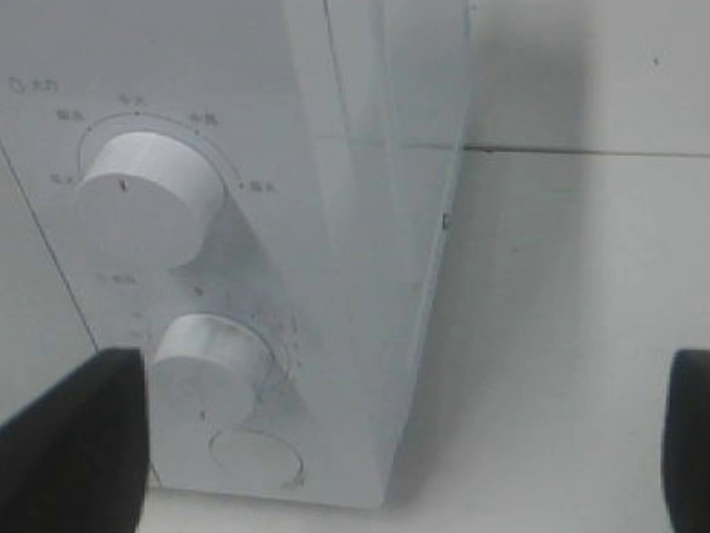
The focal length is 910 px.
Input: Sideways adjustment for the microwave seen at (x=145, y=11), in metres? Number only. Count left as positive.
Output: 0.062
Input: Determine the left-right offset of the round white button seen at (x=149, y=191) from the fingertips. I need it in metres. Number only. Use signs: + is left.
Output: 0.066
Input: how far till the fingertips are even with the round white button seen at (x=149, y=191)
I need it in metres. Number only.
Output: 0.124
